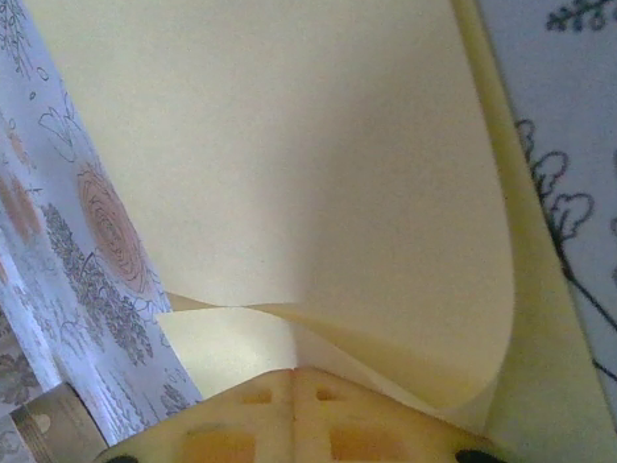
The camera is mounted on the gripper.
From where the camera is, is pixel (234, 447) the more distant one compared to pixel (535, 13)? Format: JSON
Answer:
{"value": true}
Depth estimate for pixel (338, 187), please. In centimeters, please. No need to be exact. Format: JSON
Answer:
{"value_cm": 7}
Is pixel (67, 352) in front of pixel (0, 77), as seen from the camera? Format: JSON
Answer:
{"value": false}
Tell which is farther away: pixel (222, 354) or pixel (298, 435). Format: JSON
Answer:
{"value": "pixel (222, 354)"}
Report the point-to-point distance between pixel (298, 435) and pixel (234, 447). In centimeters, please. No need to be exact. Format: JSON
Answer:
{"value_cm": 1}
